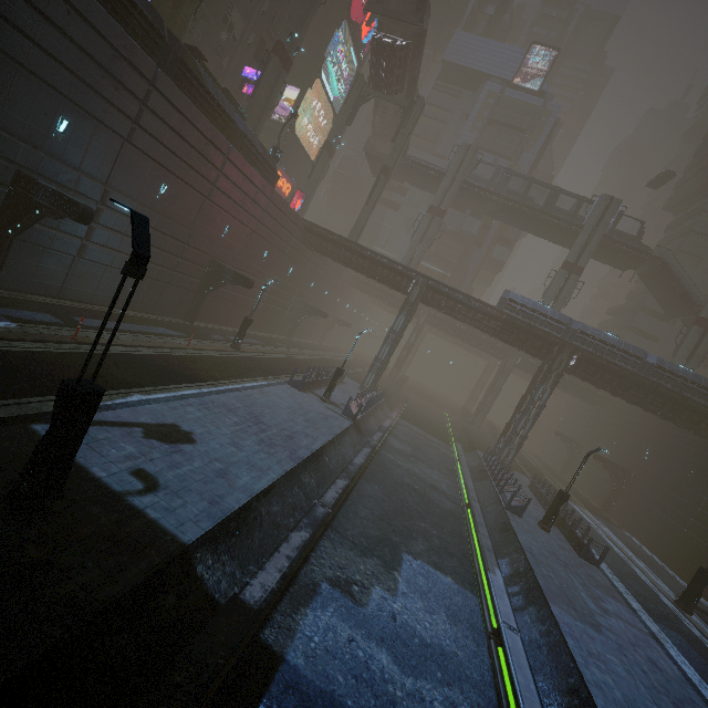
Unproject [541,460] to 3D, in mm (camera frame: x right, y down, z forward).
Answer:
(27130, 15446, 51219)

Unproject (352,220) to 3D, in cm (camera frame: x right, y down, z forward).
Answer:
(-34, -2692, 7150)

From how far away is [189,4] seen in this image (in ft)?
66.7

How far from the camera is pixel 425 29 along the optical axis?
33188mm

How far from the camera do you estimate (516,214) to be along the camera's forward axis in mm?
43281

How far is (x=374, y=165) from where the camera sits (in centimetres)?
4819

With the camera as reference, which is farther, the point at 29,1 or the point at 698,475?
the point at 698,475

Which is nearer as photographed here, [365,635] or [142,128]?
[365,635]

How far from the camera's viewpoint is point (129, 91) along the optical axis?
15773 mm

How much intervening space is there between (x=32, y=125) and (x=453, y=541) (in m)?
24.1

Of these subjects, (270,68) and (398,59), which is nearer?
(270,68)

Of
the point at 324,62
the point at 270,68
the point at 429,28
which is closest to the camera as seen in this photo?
the point at 270,68

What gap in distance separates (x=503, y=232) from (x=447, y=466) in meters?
44.1

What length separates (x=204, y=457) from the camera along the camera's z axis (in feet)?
34.8

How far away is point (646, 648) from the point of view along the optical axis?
1277 cm

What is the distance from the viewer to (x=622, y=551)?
2433 centimetres

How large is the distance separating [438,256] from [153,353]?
158ft

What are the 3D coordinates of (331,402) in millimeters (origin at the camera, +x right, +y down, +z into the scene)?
(-1554, 3296, 24250)

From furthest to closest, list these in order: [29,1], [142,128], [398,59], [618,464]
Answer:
[618,464]
[398,59]
[142,128]
[29,1]

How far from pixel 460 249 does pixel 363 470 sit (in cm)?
4569

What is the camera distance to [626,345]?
28.3 metres

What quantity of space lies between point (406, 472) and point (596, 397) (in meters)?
38.5

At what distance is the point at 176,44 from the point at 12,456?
20.1 meters
